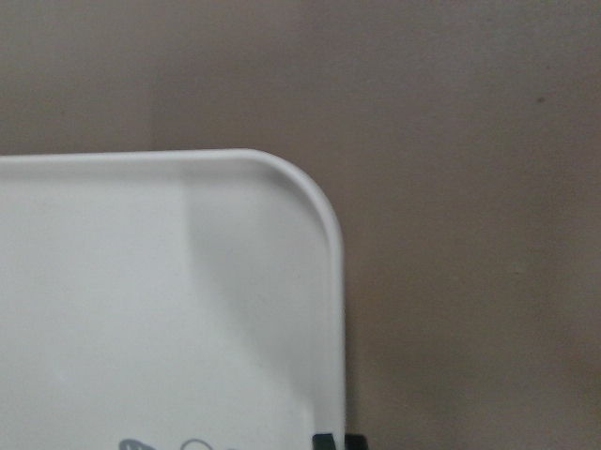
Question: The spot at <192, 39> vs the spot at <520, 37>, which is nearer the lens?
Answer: the spot at <520, 37>

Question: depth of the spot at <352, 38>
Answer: 26 centimetres

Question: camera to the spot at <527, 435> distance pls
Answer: 25 centimetres

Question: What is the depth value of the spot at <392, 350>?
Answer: 28 centimetres

